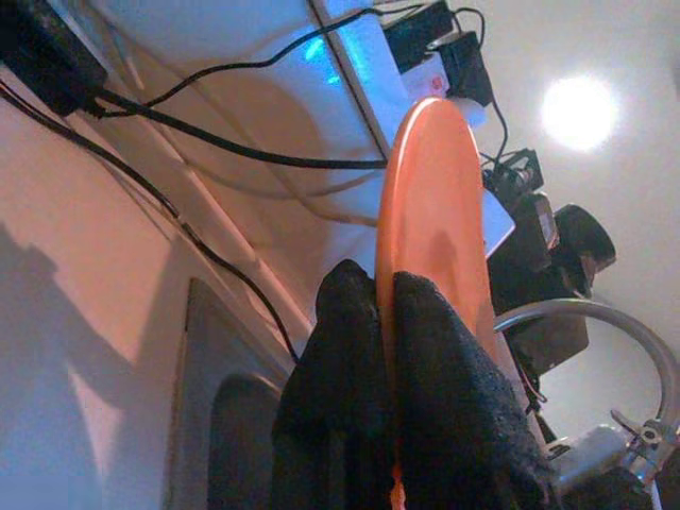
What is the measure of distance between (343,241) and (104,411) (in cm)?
30.1

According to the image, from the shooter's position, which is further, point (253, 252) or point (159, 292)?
point (253, 252)

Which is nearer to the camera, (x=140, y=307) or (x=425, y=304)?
(x=425, y=304)

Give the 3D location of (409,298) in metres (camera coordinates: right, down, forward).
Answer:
(0.013, 0.007, 0.082)

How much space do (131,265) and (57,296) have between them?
81 mm

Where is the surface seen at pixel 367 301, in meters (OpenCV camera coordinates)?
(0.005, 0.008, 0.080)

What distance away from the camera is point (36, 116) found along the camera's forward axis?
0.868 feet

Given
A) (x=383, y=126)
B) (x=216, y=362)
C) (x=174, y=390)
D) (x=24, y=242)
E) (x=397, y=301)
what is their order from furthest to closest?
(x=383, y=126) > (x=216, y=362) > (x=174, y=390) > (x=24, y=242) > (x=397, y=301)

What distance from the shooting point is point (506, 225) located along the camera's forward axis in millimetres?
438

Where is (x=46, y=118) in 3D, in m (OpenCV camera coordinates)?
(-0.185, -0.090, 0.270)

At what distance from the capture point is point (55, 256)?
218mm

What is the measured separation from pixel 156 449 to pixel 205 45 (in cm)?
28.6

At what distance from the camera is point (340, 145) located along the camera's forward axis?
402mm

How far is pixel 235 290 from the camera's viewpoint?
0.430 metres

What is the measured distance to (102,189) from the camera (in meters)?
0.299

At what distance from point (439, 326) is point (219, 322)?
12.15 inches

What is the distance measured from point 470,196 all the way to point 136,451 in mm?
191

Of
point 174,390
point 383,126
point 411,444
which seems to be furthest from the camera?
point 383,126

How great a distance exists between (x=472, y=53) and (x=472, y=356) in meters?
0.454

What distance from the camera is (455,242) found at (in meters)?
0.188

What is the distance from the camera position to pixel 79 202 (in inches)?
10.38

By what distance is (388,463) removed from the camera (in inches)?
2.41

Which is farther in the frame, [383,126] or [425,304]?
[383,126]
